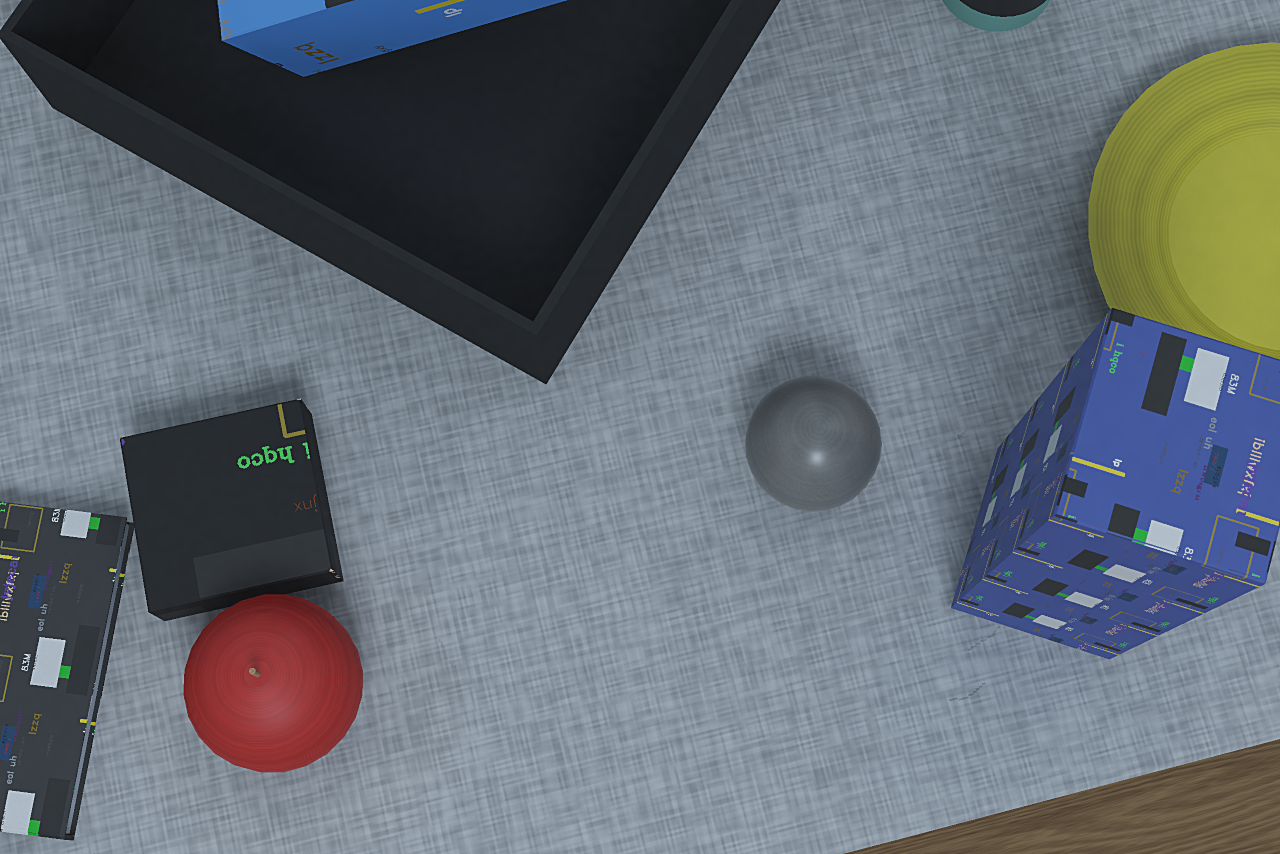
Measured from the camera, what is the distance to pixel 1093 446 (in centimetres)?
59.6

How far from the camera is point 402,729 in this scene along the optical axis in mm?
776

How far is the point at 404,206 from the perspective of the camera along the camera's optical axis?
2.717ft

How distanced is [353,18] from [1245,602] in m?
0.448

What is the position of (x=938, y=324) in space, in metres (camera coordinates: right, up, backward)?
(0.131, 0.045, -0.818)

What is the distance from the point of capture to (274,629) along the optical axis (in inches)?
28.51

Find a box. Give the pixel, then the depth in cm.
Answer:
[1131, 491], 59.2 cm

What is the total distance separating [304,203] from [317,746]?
0.217 m

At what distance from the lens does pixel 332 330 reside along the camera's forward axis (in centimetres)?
81.7

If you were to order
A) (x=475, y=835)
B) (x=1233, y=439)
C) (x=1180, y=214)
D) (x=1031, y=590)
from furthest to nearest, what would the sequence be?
(x=1180, y=214) > (x=475, y=835) > (x=1031, y=590) > (x=1233, y=439)

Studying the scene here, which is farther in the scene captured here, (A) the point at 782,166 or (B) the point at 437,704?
(A) the point at 782,166

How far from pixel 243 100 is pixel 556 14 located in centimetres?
14.7

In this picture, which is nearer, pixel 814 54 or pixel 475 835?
pixel 475 835

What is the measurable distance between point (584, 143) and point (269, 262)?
15.0cm

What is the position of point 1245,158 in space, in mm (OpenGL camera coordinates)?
(271, 120, -832)

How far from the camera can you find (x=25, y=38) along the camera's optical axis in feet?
2.570

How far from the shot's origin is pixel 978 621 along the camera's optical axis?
30.96 inches

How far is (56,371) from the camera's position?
2.668 ft
